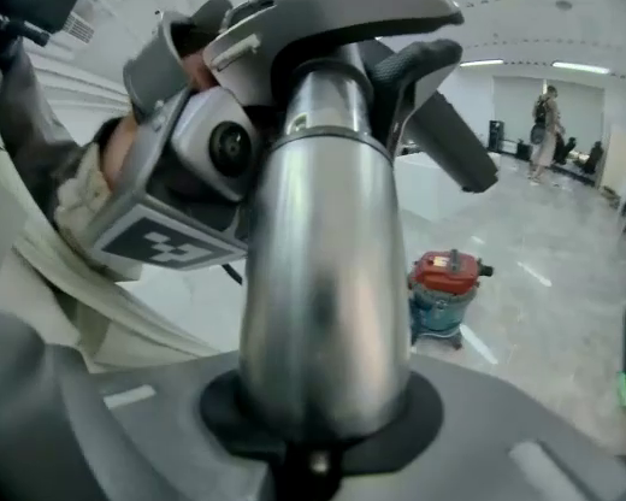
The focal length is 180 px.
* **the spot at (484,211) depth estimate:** 5.1 feet
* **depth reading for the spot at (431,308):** 2.3 feet
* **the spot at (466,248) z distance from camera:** 4.0 feet
